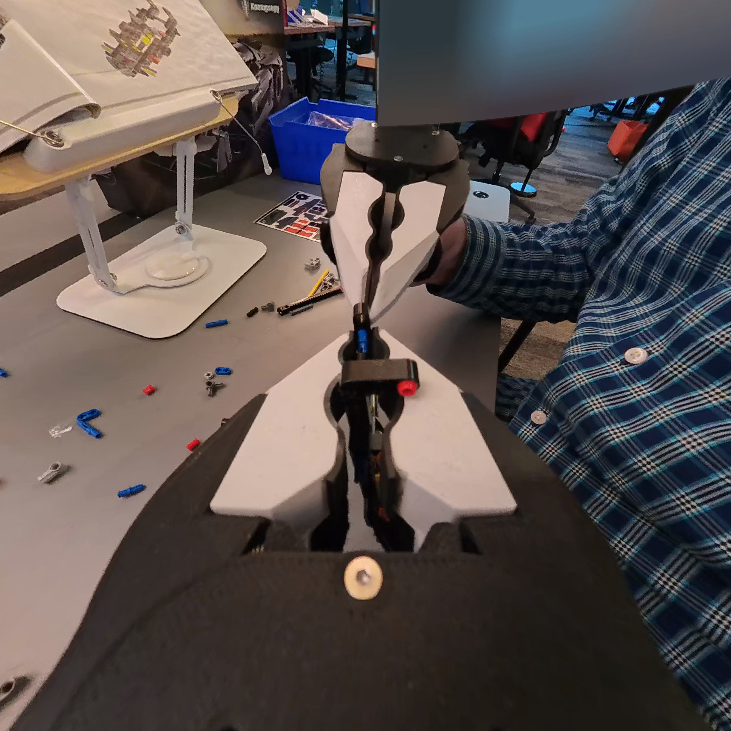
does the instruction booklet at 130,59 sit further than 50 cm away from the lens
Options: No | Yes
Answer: No
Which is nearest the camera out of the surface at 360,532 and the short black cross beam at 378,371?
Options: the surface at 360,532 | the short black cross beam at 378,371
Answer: the short black cross beam at 378,371
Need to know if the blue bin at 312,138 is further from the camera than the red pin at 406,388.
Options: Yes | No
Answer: Yes
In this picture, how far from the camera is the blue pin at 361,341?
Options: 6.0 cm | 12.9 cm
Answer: 12.9 cm
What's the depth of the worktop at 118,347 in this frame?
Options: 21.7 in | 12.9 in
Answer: 12.9 in
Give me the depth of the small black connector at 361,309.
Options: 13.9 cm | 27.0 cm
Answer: 13.9 cm
